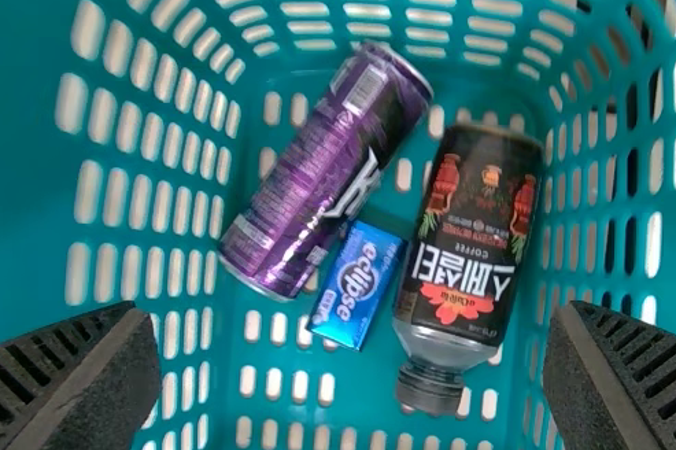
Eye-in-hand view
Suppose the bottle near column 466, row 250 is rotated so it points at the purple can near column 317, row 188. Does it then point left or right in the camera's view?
left
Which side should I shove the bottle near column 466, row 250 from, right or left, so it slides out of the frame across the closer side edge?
left
